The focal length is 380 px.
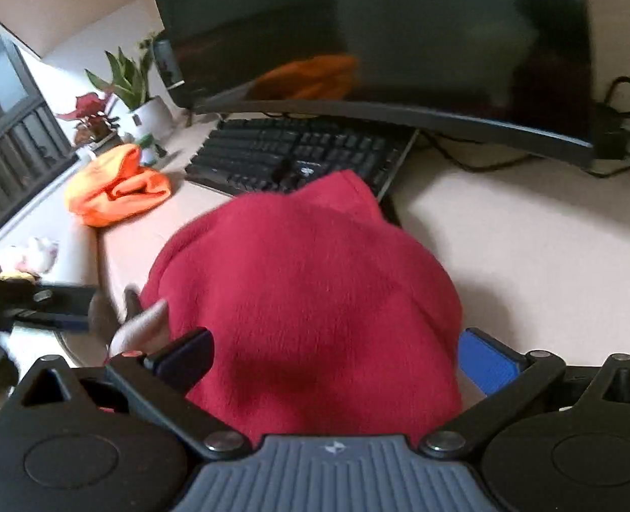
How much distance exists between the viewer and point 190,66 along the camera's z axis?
1.886 feet

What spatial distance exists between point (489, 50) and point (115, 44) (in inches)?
59.02

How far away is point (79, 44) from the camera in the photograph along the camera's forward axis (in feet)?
3.705

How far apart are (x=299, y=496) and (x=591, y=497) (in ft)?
0.145

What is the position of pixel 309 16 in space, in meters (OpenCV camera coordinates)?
(-0.008, -0.221, 0.299)

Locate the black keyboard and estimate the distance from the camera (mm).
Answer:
[290, 153], 450 mm

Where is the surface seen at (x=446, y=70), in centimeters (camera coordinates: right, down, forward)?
(9.1, -13.0, 23.0)

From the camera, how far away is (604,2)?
0.216 meters

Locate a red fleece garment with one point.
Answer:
[310, 299]

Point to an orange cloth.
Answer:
[118,188]

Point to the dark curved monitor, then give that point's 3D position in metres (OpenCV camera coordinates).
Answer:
(370, 12), at (0.041, -0.188, 0.246)

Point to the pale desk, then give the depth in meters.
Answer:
(557, 264), 0.241 meters

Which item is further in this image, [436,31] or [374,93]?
[374,93]

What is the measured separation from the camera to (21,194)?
2.256 m

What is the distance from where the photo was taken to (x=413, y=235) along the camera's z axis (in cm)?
33.0

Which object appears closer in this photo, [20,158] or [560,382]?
[560,382]

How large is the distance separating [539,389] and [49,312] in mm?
317

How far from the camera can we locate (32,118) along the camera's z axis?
2147mm

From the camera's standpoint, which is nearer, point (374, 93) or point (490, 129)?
point (490, 129)

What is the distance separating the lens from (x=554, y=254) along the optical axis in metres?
0.249

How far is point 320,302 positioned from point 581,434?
0.133 metres

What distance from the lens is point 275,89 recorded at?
0.422 meters
